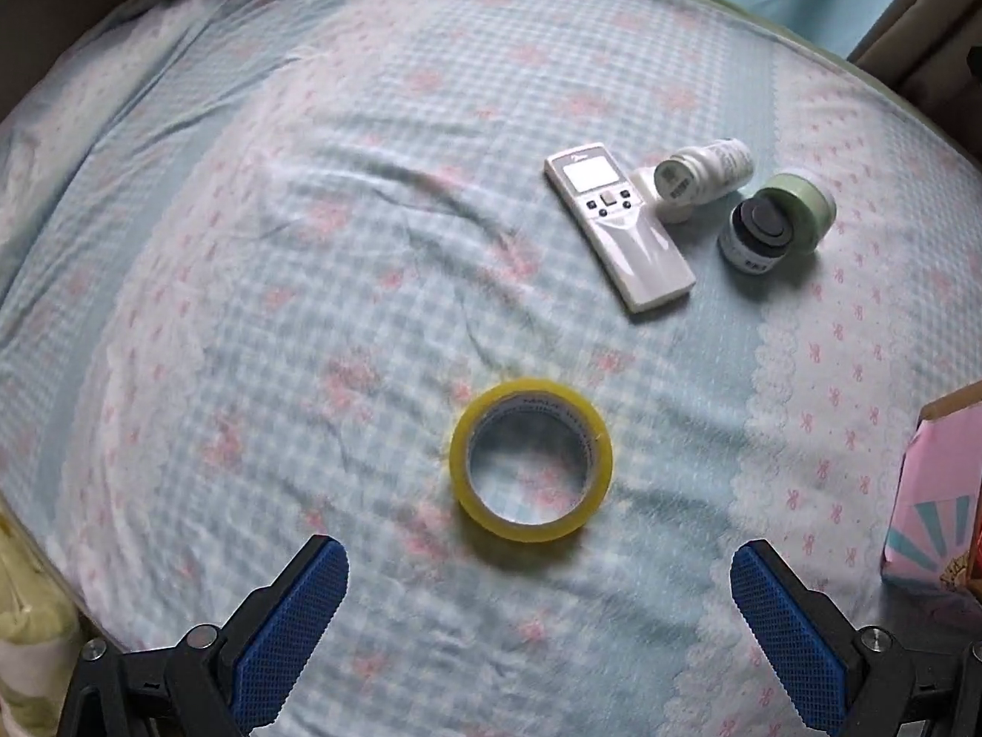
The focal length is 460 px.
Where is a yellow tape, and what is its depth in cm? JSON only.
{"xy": [547, 397], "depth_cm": 26.3}
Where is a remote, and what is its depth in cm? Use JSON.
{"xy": [650, 270], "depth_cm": 30.6}
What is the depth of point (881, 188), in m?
0.36
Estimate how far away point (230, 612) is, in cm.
23.6
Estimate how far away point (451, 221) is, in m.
0.32
